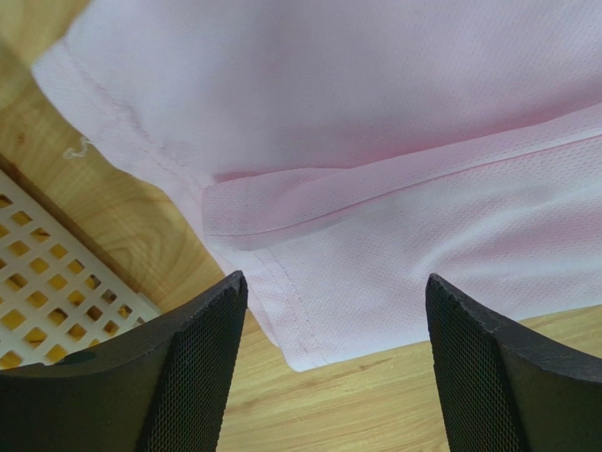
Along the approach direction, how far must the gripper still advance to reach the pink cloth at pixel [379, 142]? 1.6 inches forward.
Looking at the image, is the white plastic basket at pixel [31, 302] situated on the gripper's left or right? Left, that's it.
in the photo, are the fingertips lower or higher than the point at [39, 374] In the photo, the fingertips appear higher than the point at [39, 374].
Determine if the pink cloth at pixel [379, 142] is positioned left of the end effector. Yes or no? no
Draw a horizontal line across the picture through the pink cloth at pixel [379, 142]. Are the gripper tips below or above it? The gripper tips appear below the pink cloth at pixel [379, 142] in the picture.
